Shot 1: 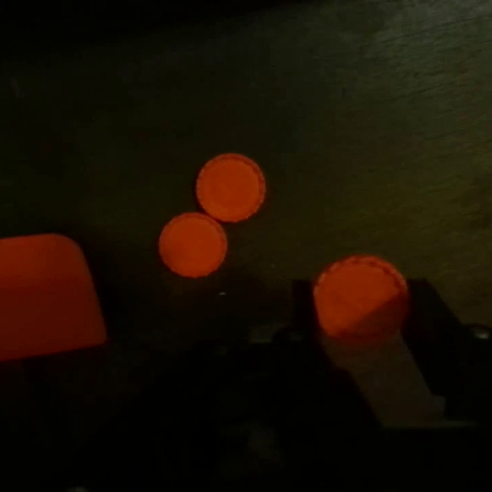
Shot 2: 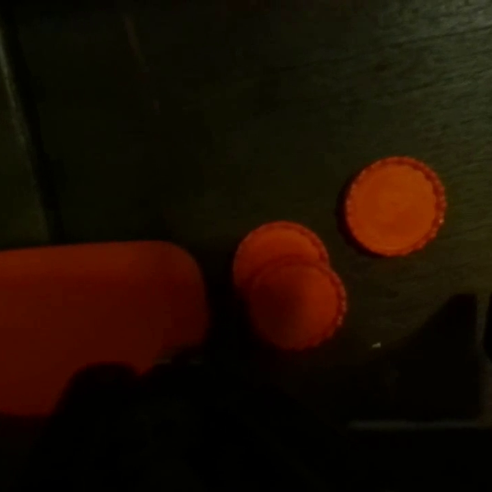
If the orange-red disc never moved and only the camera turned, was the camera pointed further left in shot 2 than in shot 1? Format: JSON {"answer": "yes"}
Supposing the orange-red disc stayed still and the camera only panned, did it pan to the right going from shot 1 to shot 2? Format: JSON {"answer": "no"}
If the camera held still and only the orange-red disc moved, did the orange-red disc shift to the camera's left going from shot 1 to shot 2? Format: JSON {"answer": "no"}
